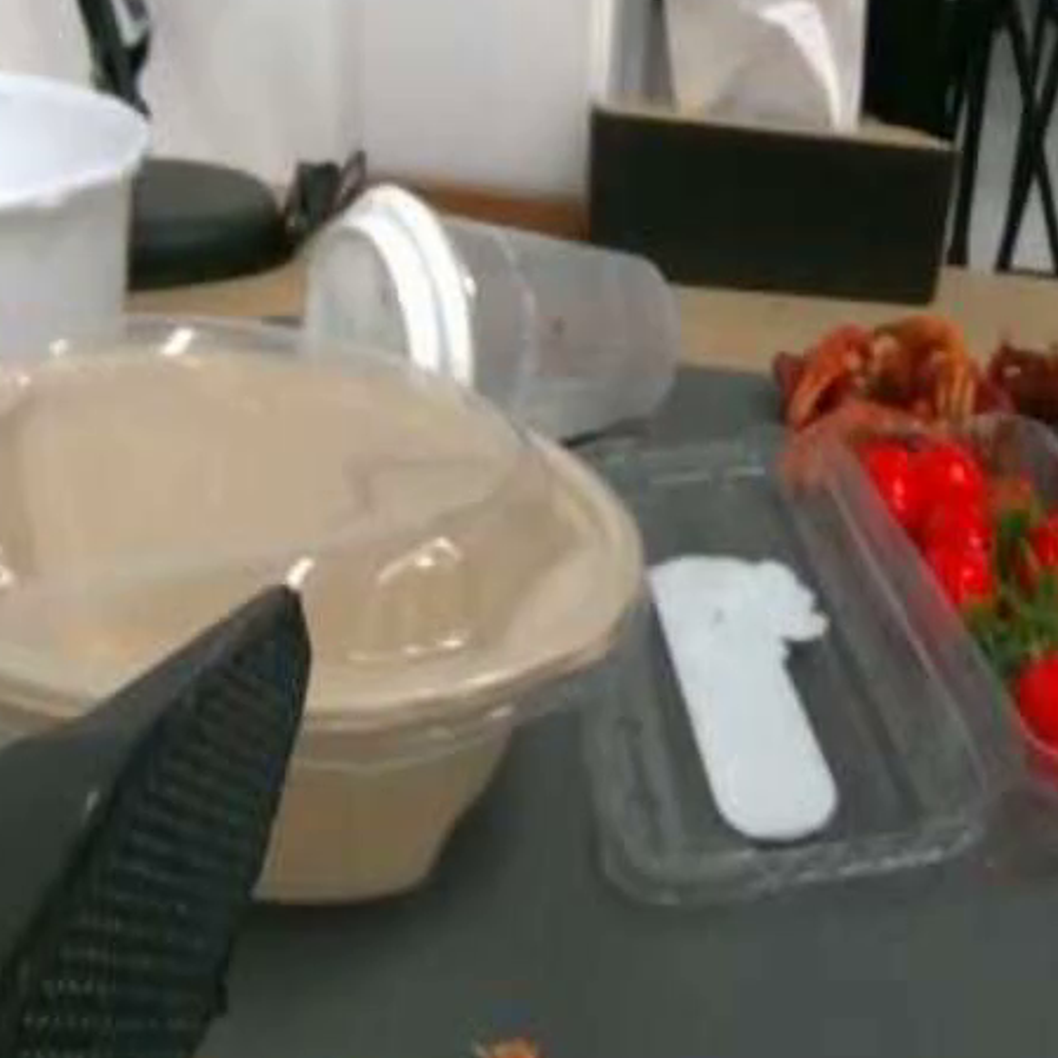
How long is the dark box please? Report lengths in inches. Digits only.
=> 8.6
I'd like to know which is nearer the camera: the dark box or the lid at (24, 533).
=> lid
Report the point-to-point distance between the dark box at (731, 203) and the lid at (24, 533). Report lengths in inches. Digits only.
=> 18.7
